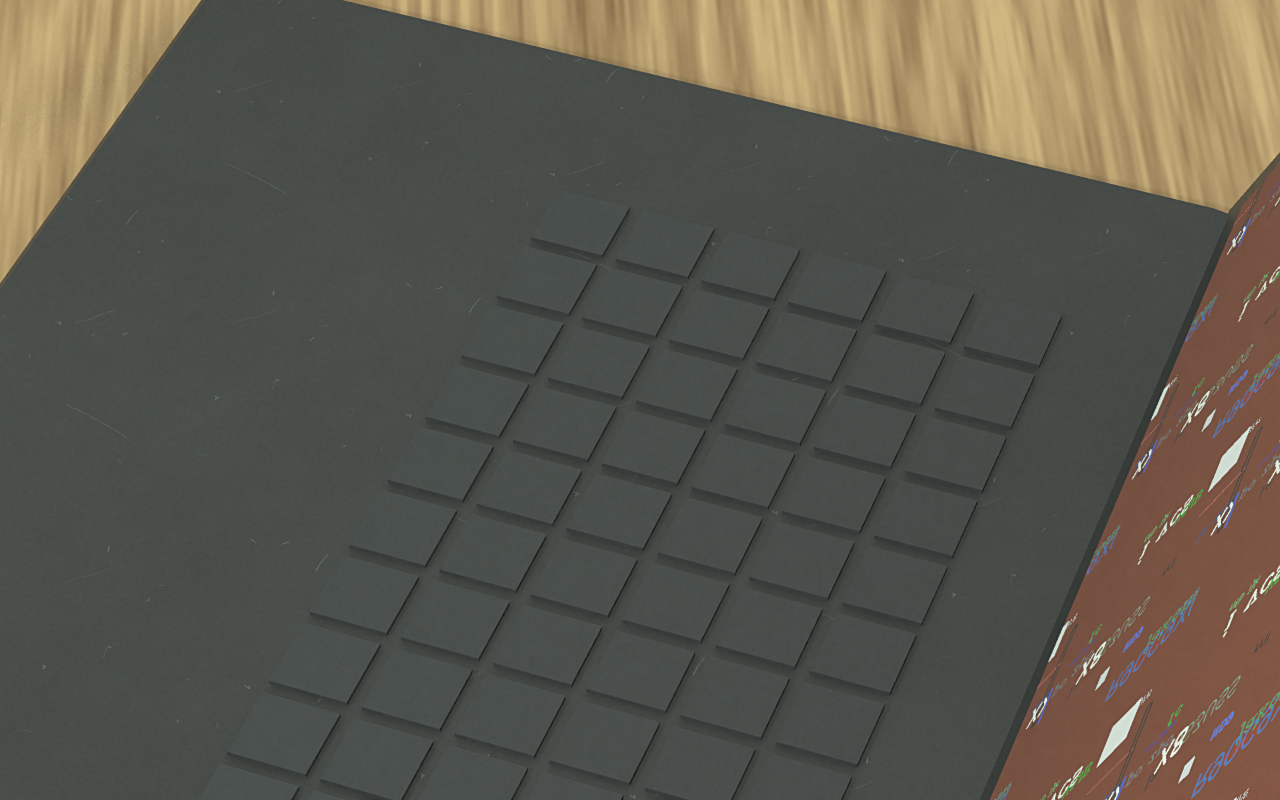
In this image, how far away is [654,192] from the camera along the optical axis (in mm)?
938

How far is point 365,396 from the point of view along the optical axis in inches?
35.23

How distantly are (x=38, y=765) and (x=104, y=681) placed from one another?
0.92 inches

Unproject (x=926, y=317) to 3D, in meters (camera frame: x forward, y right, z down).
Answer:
(0.908, 0.059, -0.017)

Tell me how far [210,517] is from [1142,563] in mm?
189

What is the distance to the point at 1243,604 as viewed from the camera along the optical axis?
27.88 inches

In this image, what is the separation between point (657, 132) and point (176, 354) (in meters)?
0.120

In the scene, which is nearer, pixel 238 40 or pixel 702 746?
pixel 702 746

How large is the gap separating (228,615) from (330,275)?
9.7 centimetres

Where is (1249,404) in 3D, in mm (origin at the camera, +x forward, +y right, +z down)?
(795, 109, 1)

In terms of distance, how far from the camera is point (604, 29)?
3.267ft

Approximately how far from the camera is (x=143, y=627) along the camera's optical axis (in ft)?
2.788

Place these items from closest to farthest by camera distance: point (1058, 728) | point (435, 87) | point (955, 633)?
point (1058, 728)
point (955, 633)
point (435, 87)

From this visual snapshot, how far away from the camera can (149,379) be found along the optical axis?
35.39 inches

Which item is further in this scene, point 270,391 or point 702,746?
point 270,391

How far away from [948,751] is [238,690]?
134mm

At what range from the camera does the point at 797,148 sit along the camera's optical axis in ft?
3.110

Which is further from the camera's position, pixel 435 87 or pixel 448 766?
pixel 435 87

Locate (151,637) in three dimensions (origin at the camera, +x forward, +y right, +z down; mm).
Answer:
(848, -93, 45)

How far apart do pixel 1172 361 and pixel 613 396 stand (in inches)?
4.45

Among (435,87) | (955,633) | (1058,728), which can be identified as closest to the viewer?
(1058,728)

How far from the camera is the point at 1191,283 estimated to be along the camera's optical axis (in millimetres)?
916

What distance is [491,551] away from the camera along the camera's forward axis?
86.2 centimetres
